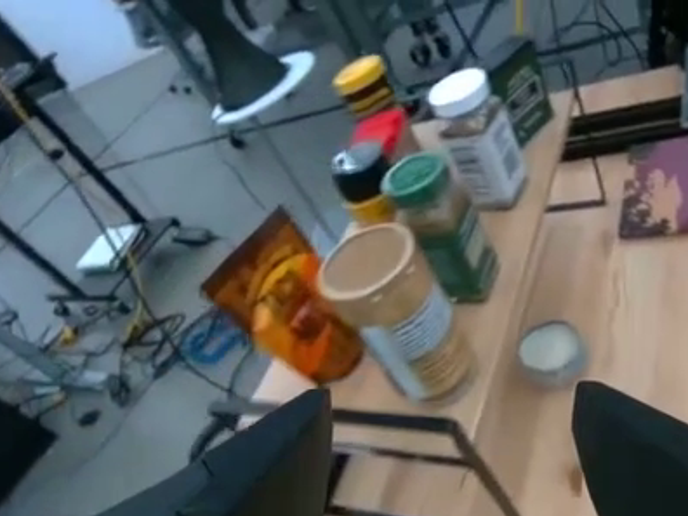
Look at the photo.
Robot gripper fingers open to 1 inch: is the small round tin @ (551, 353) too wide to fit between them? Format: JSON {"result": true}
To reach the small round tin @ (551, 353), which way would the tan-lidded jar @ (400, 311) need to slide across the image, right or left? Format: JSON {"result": "right"}
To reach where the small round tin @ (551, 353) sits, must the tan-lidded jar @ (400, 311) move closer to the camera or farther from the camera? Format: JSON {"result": "farther"}
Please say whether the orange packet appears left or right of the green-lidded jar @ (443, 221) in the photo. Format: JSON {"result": "left"}
